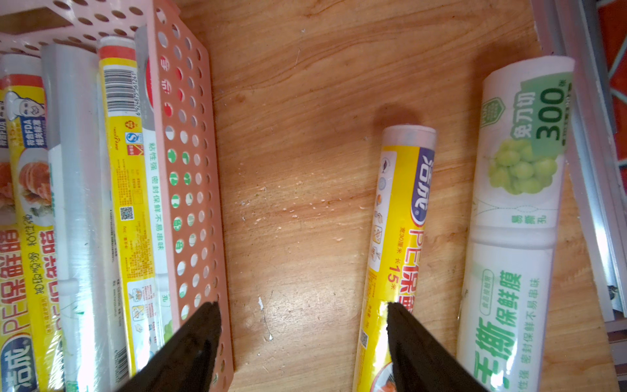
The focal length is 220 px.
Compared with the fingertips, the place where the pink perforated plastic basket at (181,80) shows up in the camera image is higher.
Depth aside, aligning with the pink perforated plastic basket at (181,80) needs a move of 9.7cm to the left and 8.4cm up.
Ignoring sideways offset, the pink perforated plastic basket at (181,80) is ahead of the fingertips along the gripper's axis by 12.1cm.
